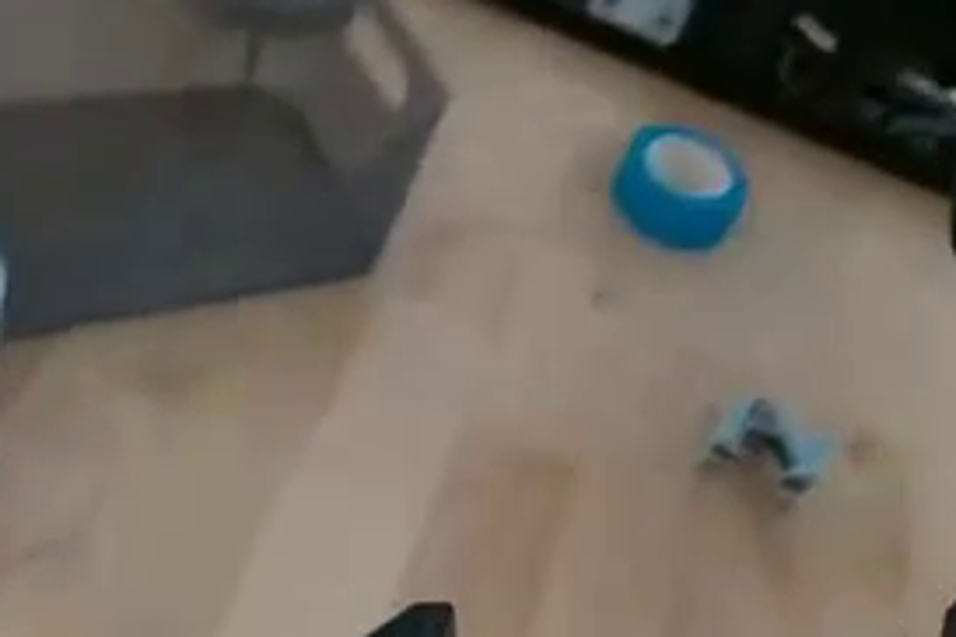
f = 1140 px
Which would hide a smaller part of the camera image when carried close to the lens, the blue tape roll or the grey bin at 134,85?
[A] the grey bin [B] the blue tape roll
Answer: [B] the blue tape roll
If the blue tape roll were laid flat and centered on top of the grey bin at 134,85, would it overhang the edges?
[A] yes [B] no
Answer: [B] no
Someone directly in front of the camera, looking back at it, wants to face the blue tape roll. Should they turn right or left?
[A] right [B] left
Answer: [B] left
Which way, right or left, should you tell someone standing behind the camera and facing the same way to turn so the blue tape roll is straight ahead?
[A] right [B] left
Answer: [A] right
